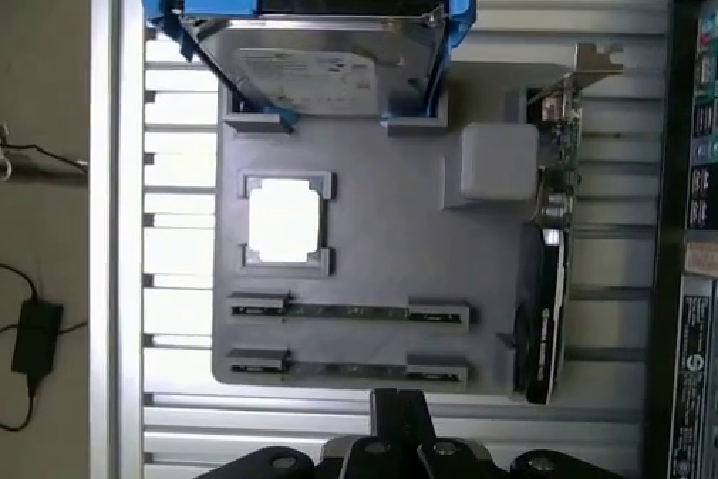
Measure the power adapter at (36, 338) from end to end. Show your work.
Physical size ≈ 22.2 cm
Opposite edges: (28, 392), (43, 300)
Size in pixels = √((43 − 28)² + (392 − 300)²) = 93 px
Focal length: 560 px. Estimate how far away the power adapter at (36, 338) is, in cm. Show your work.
Depth = focal length × physical size / size in pixels = 560 × 22.2 / 93 = 133.7 cm
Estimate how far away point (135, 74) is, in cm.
36.3
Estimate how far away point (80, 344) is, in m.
1.272
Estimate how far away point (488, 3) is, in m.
0.349
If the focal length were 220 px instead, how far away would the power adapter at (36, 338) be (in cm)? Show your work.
Depth = focal length × physical size / size in pixels = 220 × 22.2 / 93 = 52.5 cm
